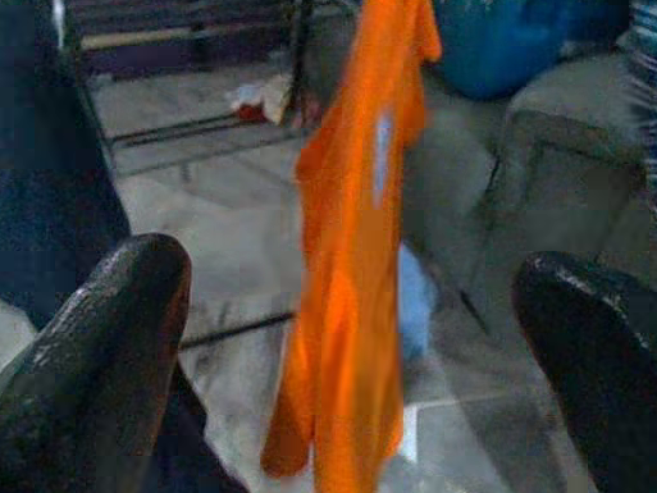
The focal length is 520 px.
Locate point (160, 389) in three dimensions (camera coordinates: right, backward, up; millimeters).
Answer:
(-28, -87, -24)

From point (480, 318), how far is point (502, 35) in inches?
20.12

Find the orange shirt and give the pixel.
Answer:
[360, 181]

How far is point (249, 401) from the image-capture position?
0.905 m

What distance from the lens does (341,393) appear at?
35.2 centimetres

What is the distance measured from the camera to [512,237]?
82.7cm

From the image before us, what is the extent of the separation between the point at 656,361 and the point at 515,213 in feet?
2.535

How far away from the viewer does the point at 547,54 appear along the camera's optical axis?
0.793 metres

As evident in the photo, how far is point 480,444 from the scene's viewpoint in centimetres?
86.7

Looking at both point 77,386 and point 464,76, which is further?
point 464,76

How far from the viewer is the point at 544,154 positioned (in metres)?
0.707

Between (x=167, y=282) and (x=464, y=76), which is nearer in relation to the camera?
(x=167, y=282)

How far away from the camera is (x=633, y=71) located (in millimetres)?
356

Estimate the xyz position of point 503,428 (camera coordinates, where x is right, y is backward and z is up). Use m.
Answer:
(0.295, -0.889, -0.306)

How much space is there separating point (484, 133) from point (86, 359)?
2.744 ft

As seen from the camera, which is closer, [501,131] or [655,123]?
[655,123]

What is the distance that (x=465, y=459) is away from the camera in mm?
851

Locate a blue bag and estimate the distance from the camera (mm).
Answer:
[515,0], 725 mm

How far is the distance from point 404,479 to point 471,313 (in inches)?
14.00
